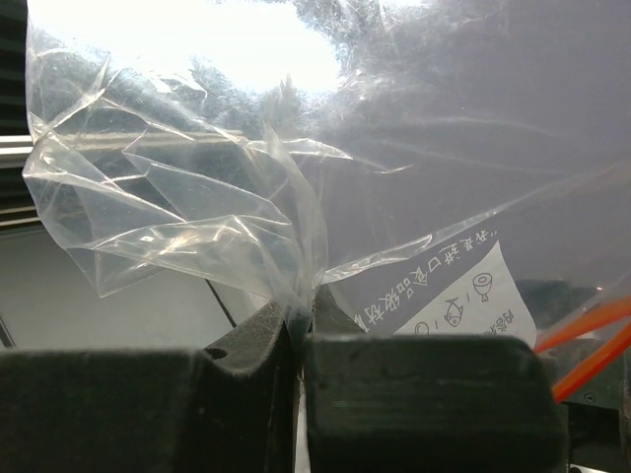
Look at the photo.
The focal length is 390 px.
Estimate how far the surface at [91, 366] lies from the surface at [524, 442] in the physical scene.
Around 35 millimetres

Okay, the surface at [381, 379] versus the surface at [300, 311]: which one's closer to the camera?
The surface at [381, 379]

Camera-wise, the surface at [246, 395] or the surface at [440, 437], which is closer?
The surface at [440, 437]

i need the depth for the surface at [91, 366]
Around 32 millimetres

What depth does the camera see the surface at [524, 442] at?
Around 28 millimetres

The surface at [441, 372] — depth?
Around 32 millimetres

